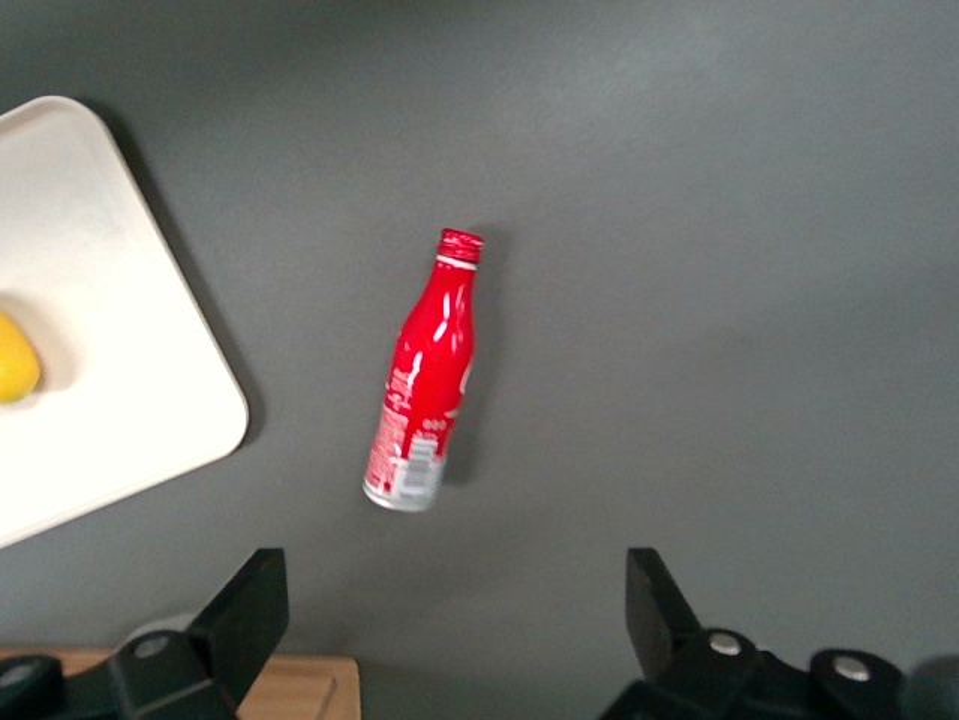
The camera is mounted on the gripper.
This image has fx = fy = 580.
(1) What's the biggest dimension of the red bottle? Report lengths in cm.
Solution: It comes to about 18.7 centimetres.
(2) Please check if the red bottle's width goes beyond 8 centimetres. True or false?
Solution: False
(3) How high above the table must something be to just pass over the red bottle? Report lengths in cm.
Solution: Its top is 4.9 centimetres up.
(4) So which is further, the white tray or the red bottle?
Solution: I think the white tray.
